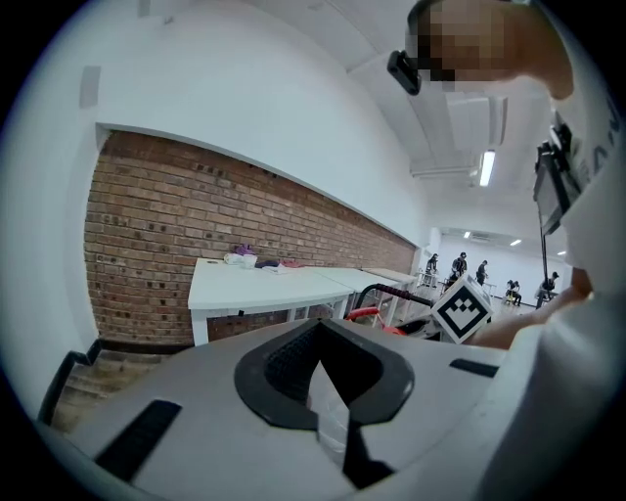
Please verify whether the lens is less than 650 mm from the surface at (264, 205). no
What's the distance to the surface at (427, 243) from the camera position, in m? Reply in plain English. Along the camera's viewing axis, the surface at (427, 243) is 3.890 m out.
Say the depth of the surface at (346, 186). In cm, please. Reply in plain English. The estimated depth of the surface at (346, 186) from the camera is 134.9 cm.
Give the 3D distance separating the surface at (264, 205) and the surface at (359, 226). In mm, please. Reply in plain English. In the real scene, the surface at (264, 205) and the surface at (359, 226) are separated by 1209 mm, point to point.
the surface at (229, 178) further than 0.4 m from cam yes
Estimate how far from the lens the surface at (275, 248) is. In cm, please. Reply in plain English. In this image, the depth of the surface at (275, 248) is roughly 113.7 cm.
